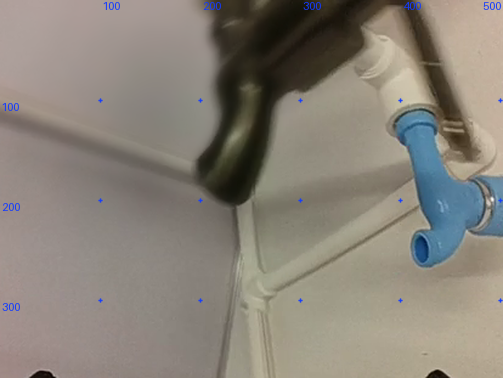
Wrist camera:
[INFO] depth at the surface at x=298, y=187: 58.2 cm
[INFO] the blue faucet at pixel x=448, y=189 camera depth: 20.4 cm
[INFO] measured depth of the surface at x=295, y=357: 48.7 cm
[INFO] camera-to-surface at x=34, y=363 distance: 50.1 cm
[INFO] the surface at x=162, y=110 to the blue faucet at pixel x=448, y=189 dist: 54.3 cm
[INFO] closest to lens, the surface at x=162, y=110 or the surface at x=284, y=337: The surface at x=284, y=337
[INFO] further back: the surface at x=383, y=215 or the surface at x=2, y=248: The surface at x=2, y=248
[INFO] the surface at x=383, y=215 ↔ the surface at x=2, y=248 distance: 49.9 cm
